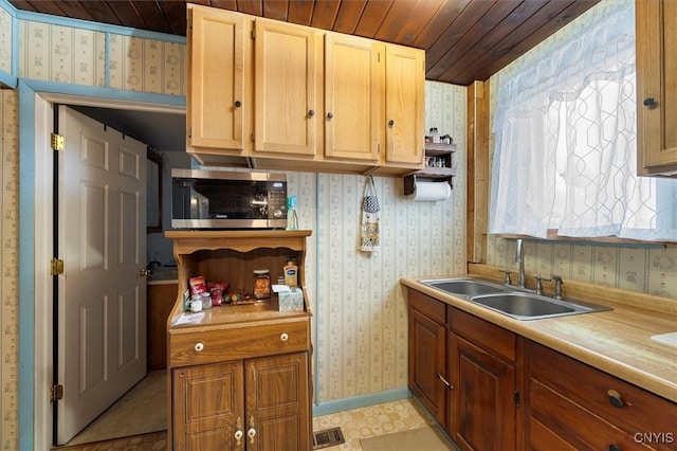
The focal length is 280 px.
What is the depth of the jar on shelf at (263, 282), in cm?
166.0
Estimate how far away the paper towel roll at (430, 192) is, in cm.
199.4
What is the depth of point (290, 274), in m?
1.612
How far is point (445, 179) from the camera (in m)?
2.027
